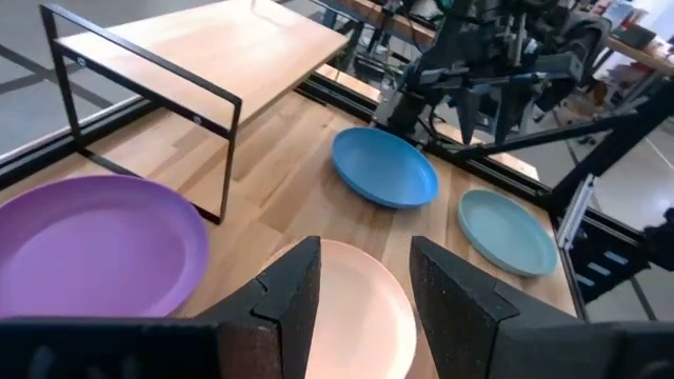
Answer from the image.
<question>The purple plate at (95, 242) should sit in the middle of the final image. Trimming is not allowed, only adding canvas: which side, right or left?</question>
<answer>left</answer>
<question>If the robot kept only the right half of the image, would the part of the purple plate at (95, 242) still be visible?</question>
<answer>no</answer>
